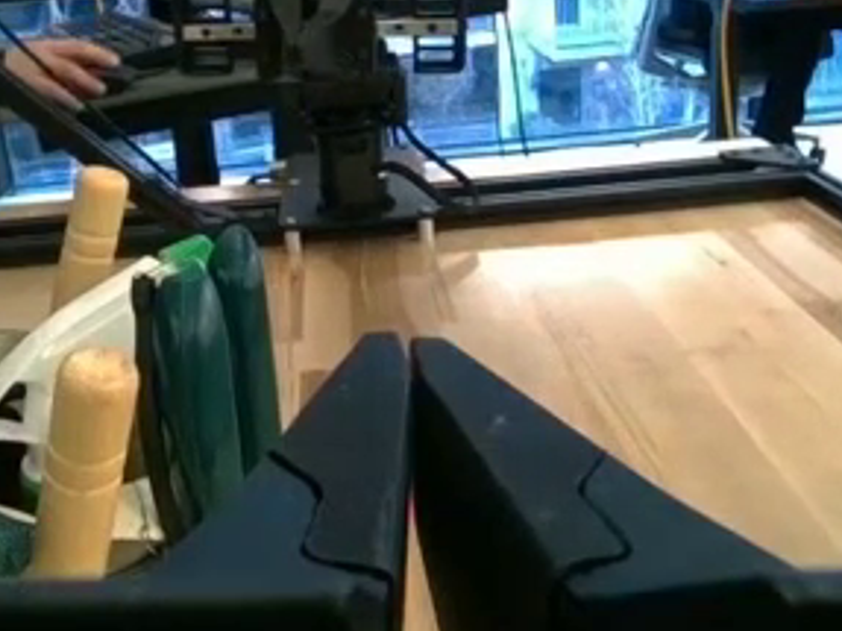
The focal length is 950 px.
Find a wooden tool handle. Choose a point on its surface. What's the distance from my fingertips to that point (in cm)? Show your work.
Where the fingertips would meet: at (420, 367), depth: about 10.9 cm
Wooden tool handle: at (92, 412), depth: about 20.9 cm
Ahead = object depth - fingertip depth = 20.9 - 10.9 = 10.0 cm
Right of the fingertips: about -6.3 cm
Down from the fingertips: about 2.7 cm
Straight-line distance = sqrt(ahead^2 + right^2 + down^2) = sqrt(10.0^2 + (-6.3)^2 + 2.7^2) = 12.1 cm
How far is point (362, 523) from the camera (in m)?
0.063
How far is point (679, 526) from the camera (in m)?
0.063
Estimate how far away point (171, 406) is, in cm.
23.5
